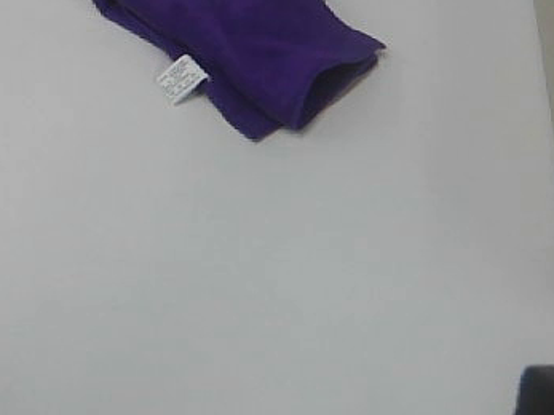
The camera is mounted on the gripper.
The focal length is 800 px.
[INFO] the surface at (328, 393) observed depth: 0.41 metres
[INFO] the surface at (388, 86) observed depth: 0.53 metres
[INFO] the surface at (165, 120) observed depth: 0.49 metres
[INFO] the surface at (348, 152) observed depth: 0.49 metres
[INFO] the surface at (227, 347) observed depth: 0.41 metres
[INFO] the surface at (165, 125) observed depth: 0.49 metres
